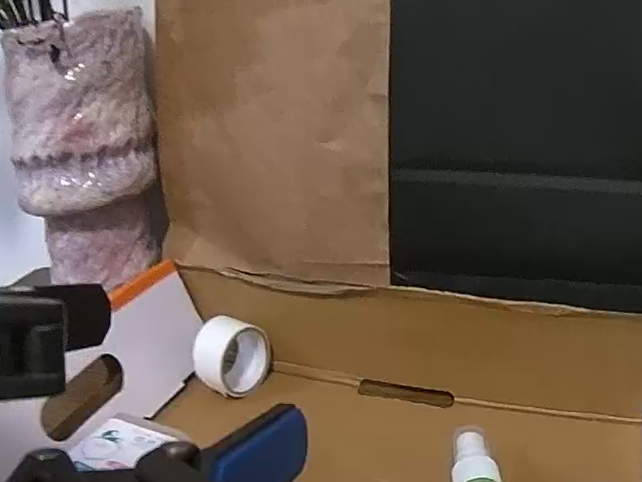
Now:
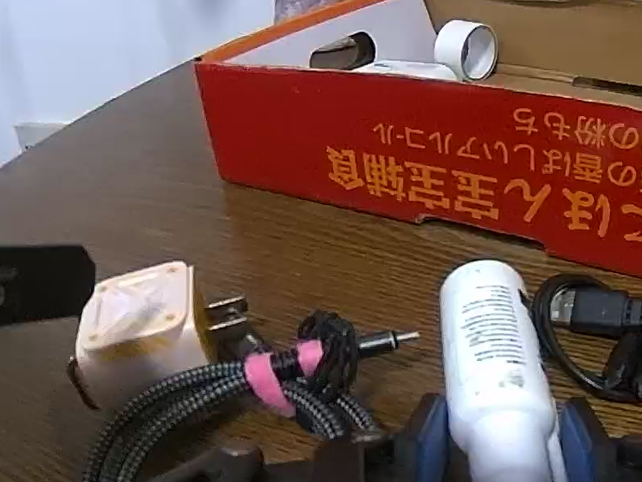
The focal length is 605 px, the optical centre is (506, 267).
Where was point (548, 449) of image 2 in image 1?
out of view
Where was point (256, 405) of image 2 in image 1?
out of view
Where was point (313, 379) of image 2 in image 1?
out of view
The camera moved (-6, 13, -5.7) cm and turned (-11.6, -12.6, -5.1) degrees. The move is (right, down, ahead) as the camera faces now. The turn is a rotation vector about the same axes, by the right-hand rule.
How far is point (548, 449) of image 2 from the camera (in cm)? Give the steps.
In image 1: out of view, so can't triangulate
Depth by eye ≈ 13.1 cm
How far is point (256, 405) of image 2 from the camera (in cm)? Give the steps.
In image 1: out of view, so can't triangulate
Depth by eye ≈ 18.0 cm
